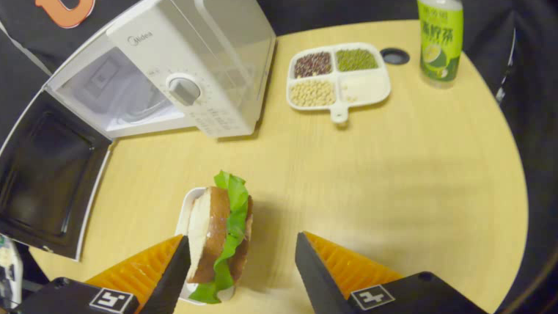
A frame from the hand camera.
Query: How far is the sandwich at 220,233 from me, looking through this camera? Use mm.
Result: By my estimate, the sandwich at 220,233 is 143 mm from the camera.
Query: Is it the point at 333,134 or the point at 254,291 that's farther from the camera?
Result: When the point at 333,134 and the point at 254,291 are compared by camera distance, the farther is the point at 333,134.
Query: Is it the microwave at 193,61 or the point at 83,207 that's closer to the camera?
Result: Between the point at 83,207 and the microwave at 193,61, the nearer to the camera turns out to be the microwave at 193,61.
